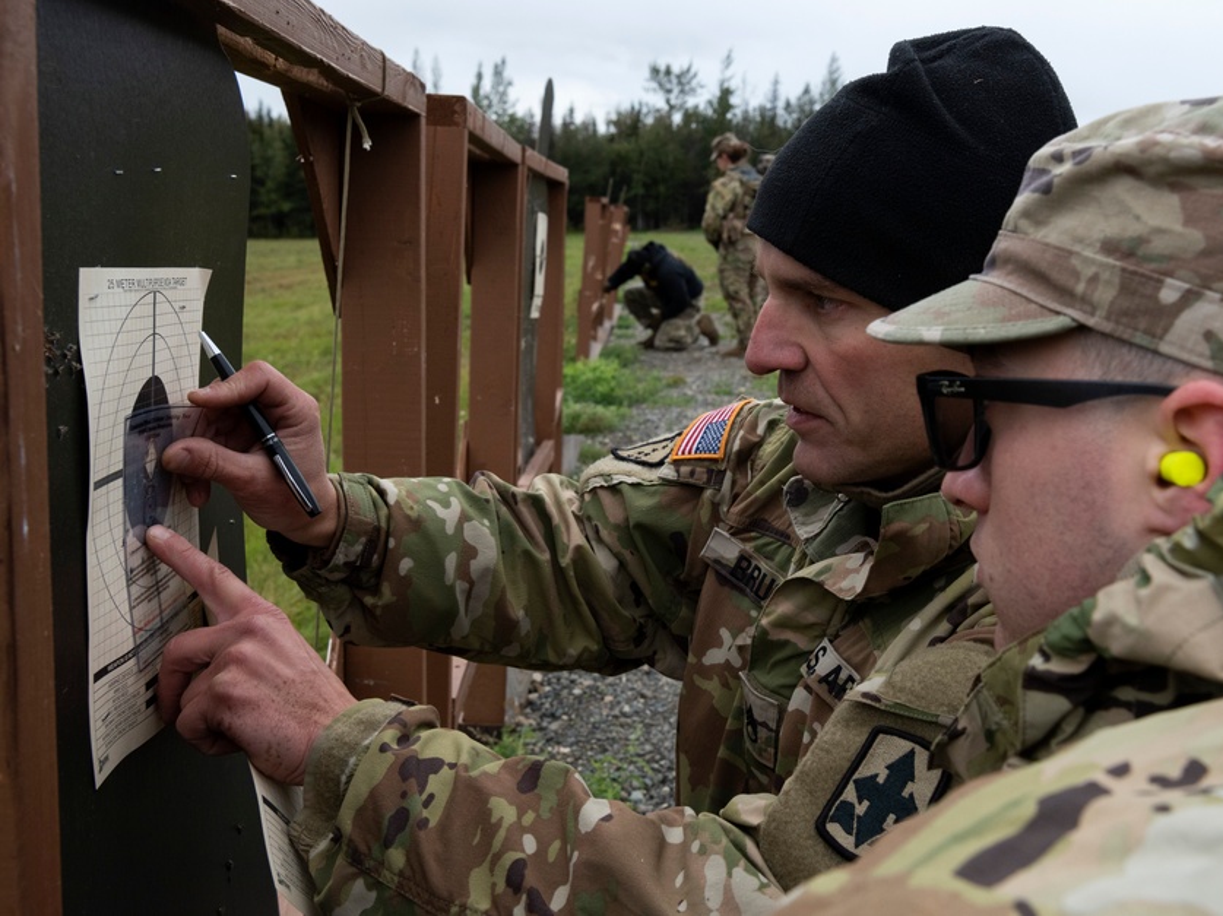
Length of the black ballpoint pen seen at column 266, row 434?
118 millimeters
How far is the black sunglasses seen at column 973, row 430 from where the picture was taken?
735 millimeters
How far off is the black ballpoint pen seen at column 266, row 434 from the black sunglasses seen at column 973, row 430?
382 millimeters
